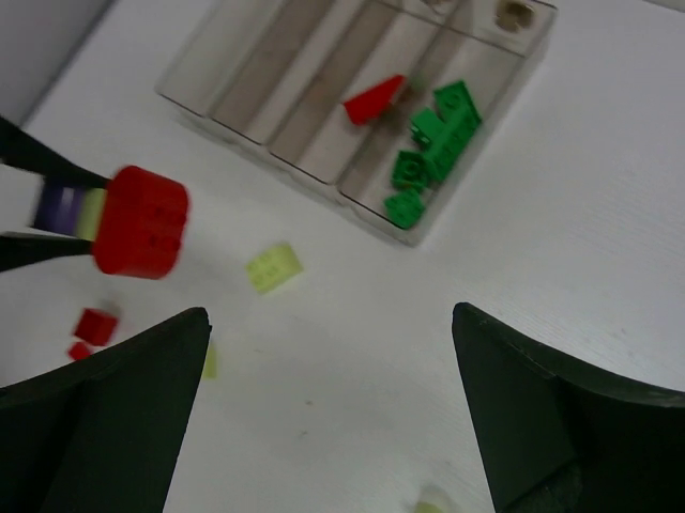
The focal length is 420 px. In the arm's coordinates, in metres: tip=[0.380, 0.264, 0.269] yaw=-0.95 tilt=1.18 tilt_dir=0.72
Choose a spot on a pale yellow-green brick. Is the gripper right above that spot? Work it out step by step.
Pale yellow-green brick: pixel (276, 264)
Going straight down, the gripper lands at: (403, 359)
Error right in the image ≈ -0.114 m
Error up in the image ≈ 0.090 m
Image right, in the arm's axes = (cos(yaw), sin(yaw)) = (cos(-0.95), sin(-0.95)) = (0.582, -0.813)
Image up, in the arm's axes = (-sin(yaw), cos(yaw)) = (0.813, 0.582)
Move = error right * image right + error up * image up = -0.114 * (0.582, -0.813) + 0.090 * (0.813, 0.582) = (0.007, 0.145) m
Goal = tip + move = (0.380, 0.264) + (0.007, 0.145) = (0.387, 0.409) m
Length of the move = sqrt(0.007^2 + 0.145^2) = 0.145 m
Lined up (within 0.02 m)? 0.145 >= 0.02, so no
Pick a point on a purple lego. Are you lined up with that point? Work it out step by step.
Purple lego: pixel (58, 208)
Going straight down, the gripper lands at: (403, 359)
Error right in the image ≈ -0.179 m
Error up in the image ≈ 0.079 m
Image right, in the arm's axes = (cos(yaw), sin(yaw)) = (cos(-0.95), sin(-0.95)) = (0.582, -0.813)
Image up, in the arm's axes = (-sin(yaw), cos(yaw)) = (0.813, 0.582)
Move = error right * image right + error up * image up = -0.179 * (0.582, -0.813) + 0.079 * (0.813, 0.582) = (-0.040, 0.192) m
Goal = tip + move = (0.380, 0.264) + (-0.040, 0.192) = (0.340, 0.456) m
Length of the move = sqrt((-0.040)^2 + 0.192^2) = 0.196 m
Lined up (within 0.02 m)? 0.196 >= 0.02, so no
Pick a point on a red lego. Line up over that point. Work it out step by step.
Red lego: pixel (139, 241)
Going straight down, the gripper lands at: (403, 359)
Error right in the image ≈ -0.119 m
Error up in the image ≈ 0.053 m
Image right, in the arm's axes = (cos(yaw), sin(yaw)) = (cos(-0.95), sin(-0.95)) = (0.582, -0.813)
Image up, in the arm's axes = (-sin(yaw), cos(yaw)) = (0.813, 0.582)
Move = error right * image right + error up * image up = -0.119 * (0.582, -0.813) + 0.053 * (0.813, 0.582) = (-0.026, 0.128) m
Goal = tip + move = (0.380, 0.264) + (-0.026, 0.128) = (0.354, 0.392) m
Length of the move = sqrt((-0.026)^2 + 0.128^2) = 0.131 m
Already lined up (within 0.02 m)? 0.131 >= 0.02, so no
